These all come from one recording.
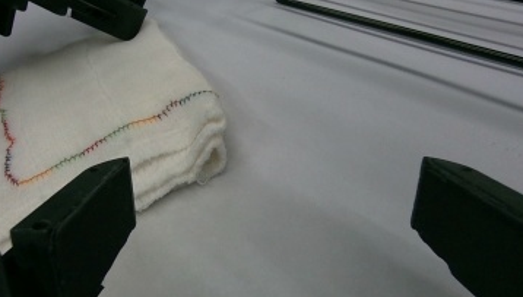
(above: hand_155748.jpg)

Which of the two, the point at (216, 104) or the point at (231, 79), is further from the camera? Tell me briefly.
Looks like the point at (231, 79).
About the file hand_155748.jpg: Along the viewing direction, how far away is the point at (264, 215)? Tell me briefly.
I'd estimate 13.8 centimetres.
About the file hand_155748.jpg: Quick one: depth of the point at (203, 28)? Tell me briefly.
It's about 21.9 centimetres away.
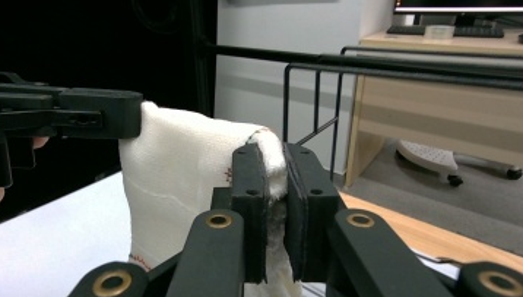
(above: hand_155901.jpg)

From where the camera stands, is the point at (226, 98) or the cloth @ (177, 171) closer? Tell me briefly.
The cloth @ (177, 171) is closer.
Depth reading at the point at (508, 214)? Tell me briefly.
Roughly 147.5 centimetres.
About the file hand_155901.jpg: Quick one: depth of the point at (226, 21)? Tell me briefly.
172.1 centimetres.
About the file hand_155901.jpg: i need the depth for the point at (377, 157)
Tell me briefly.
About 198.3 centimetres.
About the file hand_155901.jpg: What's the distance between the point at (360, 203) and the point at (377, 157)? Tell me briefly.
Around 153.0 centimetres.
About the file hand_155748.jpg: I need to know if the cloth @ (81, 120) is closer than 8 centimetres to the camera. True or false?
False.
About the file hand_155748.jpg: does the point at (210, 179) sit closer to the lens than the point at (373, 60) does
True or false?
True.
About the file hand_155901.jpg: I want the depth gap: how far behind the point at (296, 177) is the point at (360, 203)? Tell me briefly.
About 46.2 centimetres further away.
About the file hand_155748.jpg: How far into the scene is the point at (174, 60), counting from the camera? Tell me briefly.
That's 18.7 centimetres.
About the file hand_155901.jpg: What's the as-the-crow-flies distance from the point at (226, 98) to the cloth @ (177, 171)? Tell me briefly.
The distance is about 180.1 centimetres.
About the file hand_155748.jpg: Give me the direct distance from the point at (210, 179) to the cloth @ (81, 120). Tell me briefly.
Around 9.5 centimetres, point to point.
